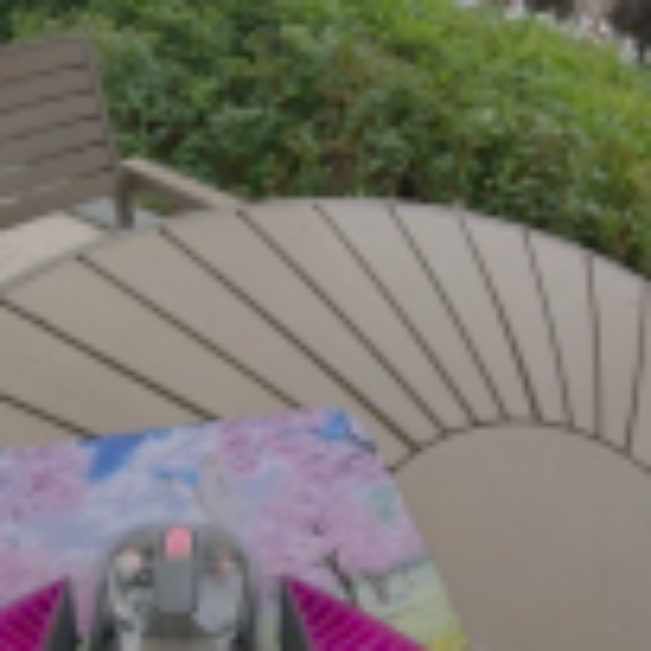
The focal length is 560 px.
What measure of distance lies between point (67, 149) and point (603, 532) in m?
0.89

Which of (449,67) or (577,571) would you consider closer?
(577,571)

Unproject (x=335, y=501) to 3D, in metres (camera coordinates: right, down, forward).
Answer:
(0.007, 0.083, 0.260)

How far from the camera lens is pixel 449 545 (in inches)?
9.93

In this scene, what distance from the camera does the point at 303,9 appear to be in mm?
2354

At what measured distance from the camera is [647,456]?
326mm

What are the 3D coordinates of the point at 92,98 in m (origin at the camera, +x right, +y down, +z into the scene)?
(-0.371, -0.397, 0.838)

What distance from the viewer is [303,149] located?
1959 millimetres

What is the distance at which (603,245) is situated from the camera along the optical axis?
1.45 metres

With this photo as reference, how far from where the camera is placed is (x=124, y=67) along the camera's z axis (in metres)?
2.09

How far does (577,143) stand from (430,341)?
1450 mm

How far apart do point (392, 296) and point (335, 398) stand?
123 mm

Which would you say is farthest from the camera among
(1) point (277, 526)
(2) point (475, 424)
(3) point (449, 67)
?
(3) point (449, 67)

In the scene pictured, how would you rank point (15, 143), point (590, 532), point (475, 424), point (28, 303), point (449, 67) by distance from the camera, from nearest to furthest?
point (590, 532) < point (475, 424) < point (28, 303) < point (15, 143) < point (449, 67)

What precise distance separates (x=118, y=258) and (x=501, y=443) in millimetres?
301

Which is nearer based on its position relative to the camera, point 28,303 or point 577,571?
point 577,571

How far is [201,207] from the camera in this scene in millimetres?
802

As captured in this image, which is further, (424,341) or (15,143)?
(15,143)

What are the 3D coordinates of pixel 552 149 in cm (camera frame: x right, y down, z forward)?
(72.4, -53.5, 155.4)

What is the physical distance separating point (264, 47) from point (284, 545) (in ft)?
7.69

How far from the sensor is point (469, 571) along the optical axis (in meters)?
0.24

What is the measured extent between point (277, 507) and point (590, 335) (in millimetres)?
311

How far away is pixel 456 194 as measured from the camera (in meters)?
1.78
